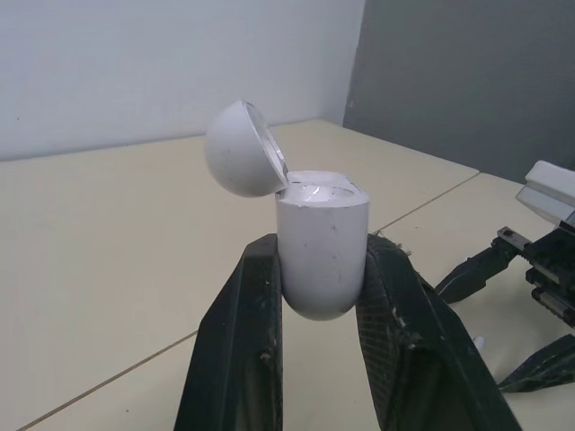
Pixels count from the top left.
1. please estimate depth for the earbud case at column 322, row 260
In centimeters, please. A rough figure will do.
7
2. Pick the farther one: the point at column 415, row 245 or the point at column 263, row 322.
point at column 415, row 245
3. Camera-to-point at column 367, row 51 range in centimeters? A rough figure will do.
83
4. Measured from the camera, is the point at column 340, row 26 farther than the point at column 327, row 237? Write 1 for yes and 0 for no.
1
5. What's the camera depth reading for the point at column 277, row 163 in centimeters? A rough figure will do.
8
